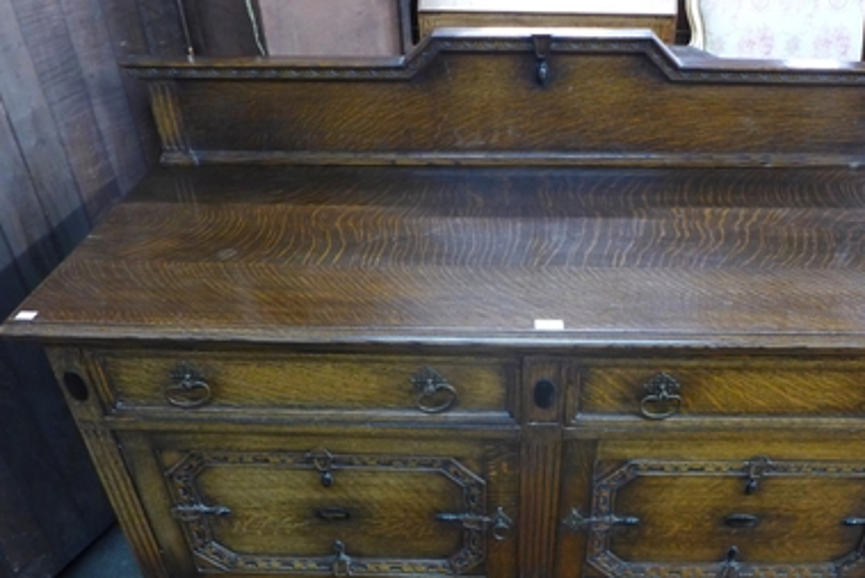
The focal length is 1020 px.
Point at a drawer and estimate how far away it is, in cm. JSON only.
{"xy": [302, 387], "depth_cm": 144.7}
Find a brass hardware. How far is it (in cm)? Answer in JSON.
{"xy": [484, 522], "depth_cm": 161.0}
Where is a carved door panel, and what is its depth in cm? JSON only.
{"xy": [334, 506], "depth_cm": 160.8}
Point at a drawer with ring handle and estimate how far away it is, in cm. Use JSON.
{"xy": [772, 389], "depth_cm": 143.9}
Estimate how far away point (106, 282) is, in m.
1.436
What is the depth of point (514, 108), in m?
1.689
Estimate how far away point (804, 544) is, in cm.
164.7
